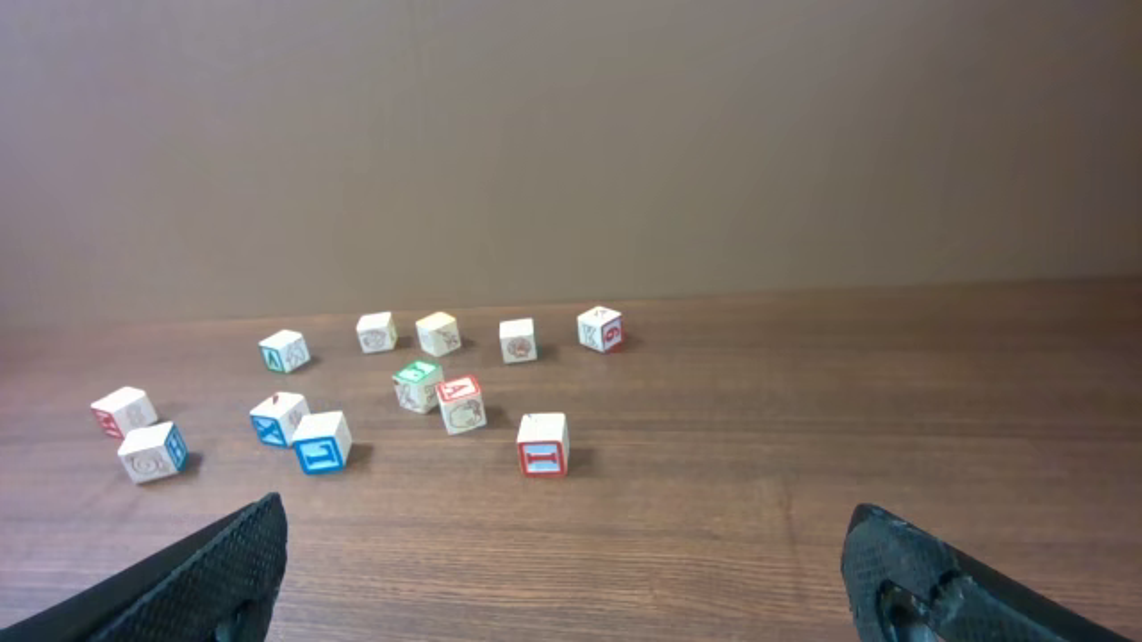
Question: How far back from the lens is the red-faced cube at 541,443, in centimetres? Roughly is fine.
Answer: 37 centimetres.

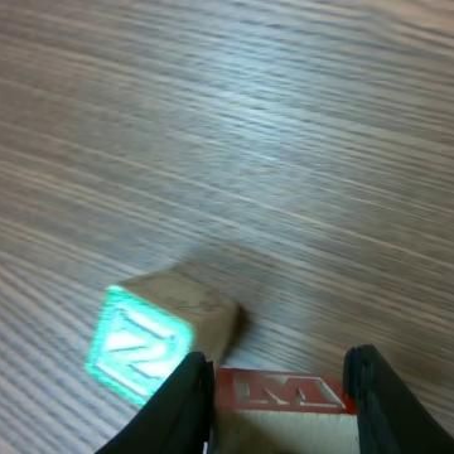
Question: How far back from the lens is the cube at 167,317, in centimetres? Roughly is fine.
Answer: 11 centimetres.

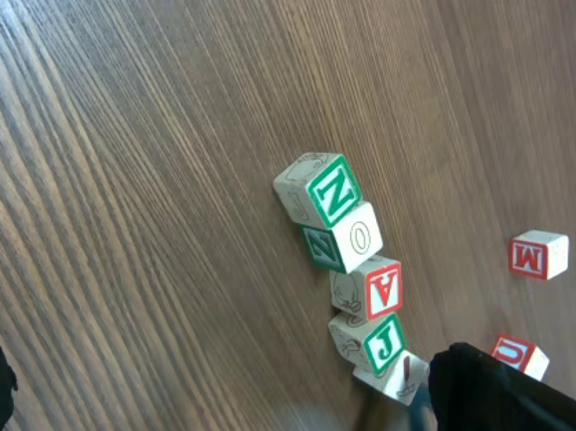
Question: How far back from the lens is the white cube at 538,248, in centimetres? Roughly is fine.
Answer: 35 centimetres.

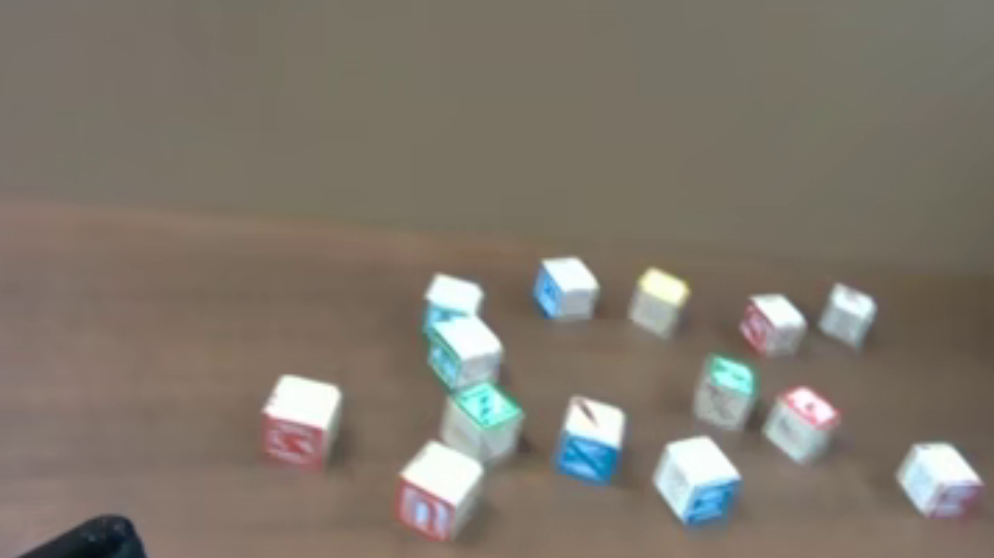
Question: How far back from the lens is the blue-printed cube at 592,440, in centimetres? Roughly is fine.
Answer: 49 centimetres.

